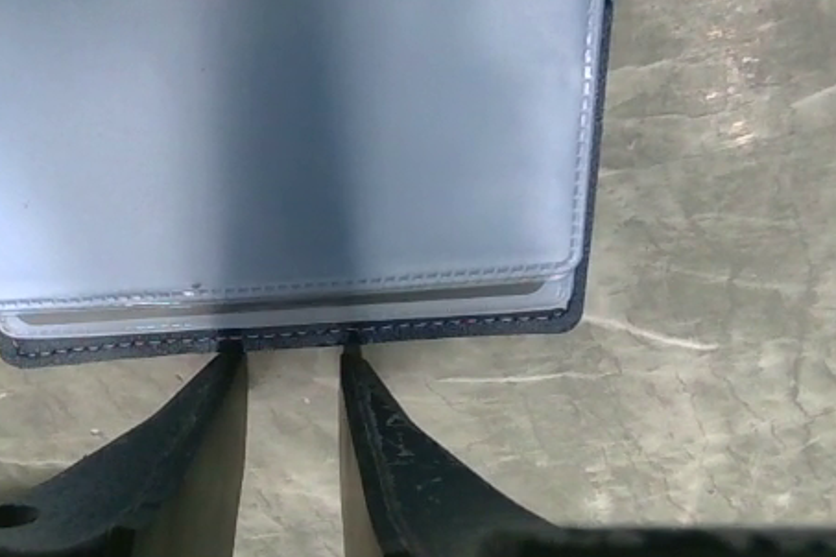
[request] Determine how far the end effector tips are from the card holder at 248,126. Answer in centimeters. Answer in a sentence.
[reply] Right now, the card holder at 248,126 is 5.8 centimeters from the gripper tips.
